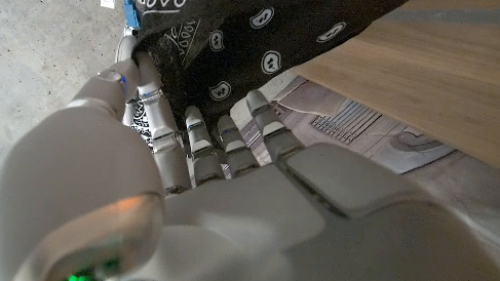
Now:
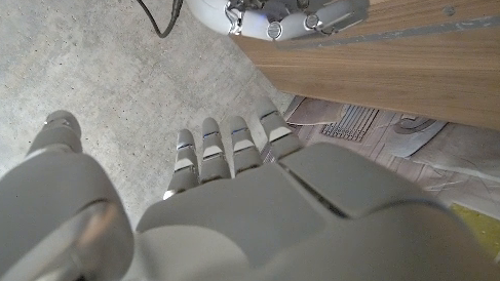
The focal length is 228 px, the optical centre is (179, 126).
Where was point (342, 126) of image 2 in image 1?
[335, 122]
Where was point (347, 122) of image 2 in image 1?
[342, 119]
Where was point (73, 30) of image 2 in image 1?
out of view
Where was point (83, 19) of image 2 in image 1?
out of view
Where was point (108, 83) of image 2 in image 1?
[85, 6]
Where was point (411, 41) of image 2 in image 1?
[451, 31]
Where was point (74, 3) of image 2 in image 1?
out of view
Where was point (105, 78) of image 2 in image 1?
out of view
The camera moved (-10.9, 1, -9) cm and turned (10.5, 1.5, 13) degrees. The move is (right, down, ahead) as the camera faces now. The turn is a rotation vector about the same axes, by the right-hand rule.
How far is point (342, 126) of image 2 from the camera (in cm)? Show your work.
Match in image 1: (335, 122)
Lens distortion: small
Corrected for the turn = (335, 122) rotated by (-10.5, -1.5, -13) degrees = (326, 129)
Shift in x = 326 − 342 = -16 px
Pixels from centre = 326 − 179 = 147 px
Depth = (focal length × move right − pixels from centre × move ahead) / shift = (228 × (-10.9) − 147 × (-9)) / (-16) = (-2485.2 − (-1323)) / (-16) = -1162.2 / (-16) = 72.6 cm
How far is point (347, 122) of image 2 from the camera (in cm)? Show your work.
Match in image 1: (342, 119)
Lens distortion: small
Corrected for the turn = (342, 119) rotated by (-10.5, -1.5, -13) degrees = (332, 125)
Shift in x = 332 − 347 = -15 px
Pixels from centre = 332 − 179 = 153 px
Depth = (focal length × move right − pixels from centre × move ahead) / shift = (228 × (-10.9) − 153 × (-9)) / (-15) = (-2485.2 − (-1377)) / (-15) = -1108.2 / (-15) = 73.9 cm
